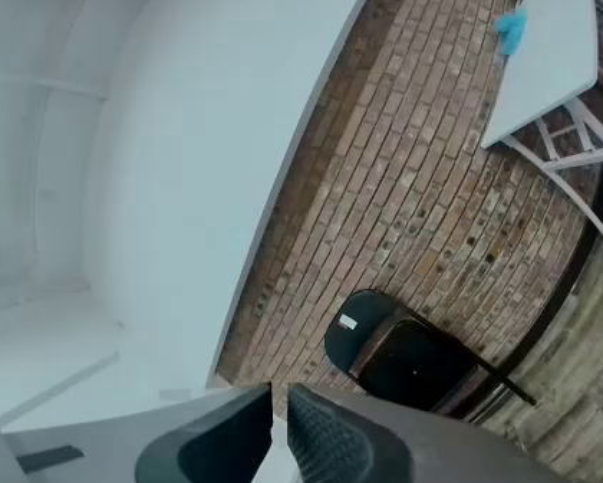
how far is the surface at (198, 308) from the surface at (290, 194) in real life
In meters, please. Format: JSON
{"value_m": 0.775}

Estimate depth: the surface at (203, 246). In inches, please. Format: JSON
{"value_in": 39.6}

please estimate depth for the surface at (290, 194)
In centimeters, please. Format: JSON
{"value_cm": 99.7}

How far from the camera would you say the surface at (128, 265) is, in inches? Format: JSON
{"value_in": 49.0}

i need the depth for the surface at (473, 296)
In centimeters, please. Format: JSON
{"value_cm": 78.6}

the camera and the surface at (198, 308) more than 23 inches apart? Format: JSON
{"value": true}

